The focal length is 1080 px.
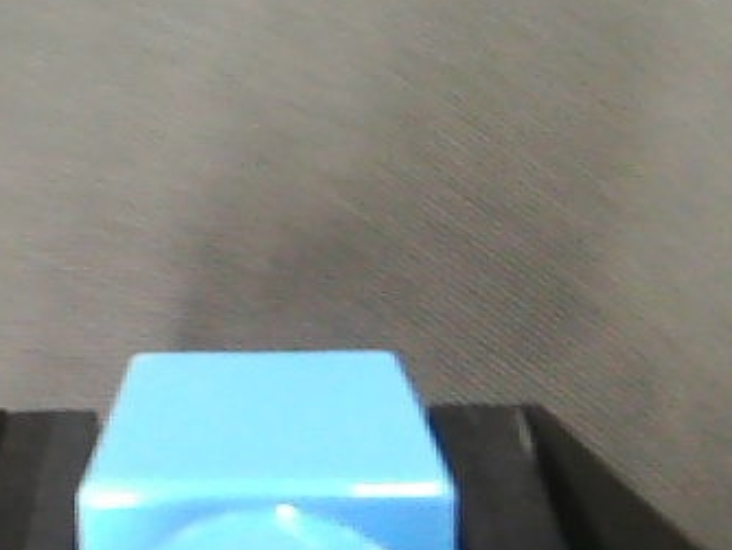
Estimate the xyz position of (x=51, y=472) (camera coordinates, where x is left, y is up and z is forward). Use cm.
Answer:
(2.9, -1.8, 9.9)

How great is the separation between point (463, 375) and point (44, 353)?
0.09m

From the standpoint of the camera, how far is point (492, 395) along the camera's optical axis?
0.765ft

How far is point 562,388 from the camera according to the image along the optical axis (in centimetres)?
23.4

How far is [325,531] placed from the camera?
0.09 m

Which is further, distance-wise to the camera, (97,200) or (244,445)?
(97,200)

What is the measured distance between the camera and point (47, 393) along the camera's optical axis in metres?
0.23

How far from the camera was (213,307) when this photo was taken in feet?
0.77

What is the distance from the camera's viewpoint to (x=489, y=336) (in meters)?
0.23

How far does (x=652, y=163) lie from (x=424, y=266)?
0.06 metres

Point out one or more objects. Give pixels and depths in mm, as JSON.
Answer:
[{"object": "blue block", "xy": [266, 441], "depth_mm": 96}]

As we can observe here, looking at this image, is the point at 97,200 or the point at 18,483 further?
the point at 97,200

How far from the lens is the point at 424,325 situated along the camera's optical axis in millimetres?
235

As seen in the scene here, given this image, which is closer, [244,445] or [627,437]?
[244,445]

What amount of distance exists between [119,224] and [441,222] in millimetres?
71

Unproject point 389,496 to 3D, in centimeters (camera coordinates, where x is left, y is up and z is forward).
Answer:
(-0.2, -1.8, 8.9)

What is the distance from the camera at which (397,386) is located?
10.8 centimetres

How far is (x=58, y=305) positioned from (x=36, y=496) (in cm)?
14.2
